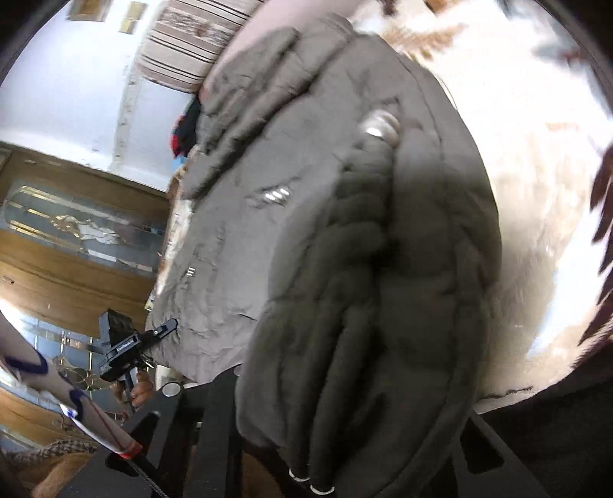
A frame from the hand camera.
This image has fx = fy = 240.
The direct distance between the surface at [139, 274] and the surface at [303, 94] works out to 142.1 cm.
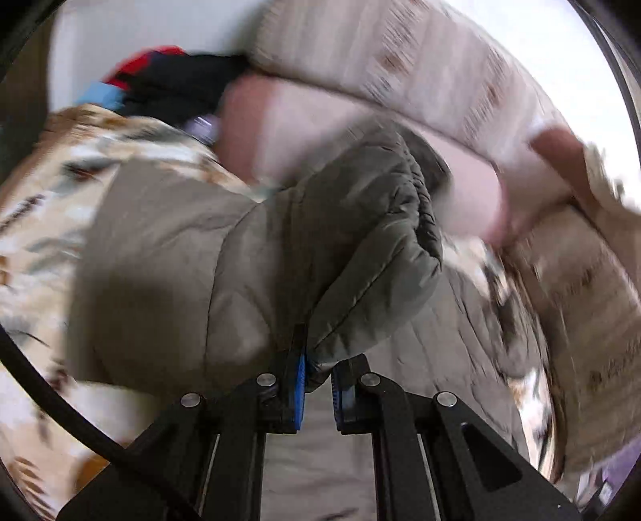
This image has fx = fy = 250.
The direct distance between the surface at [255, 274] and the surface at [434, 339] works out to 28.2 cm.
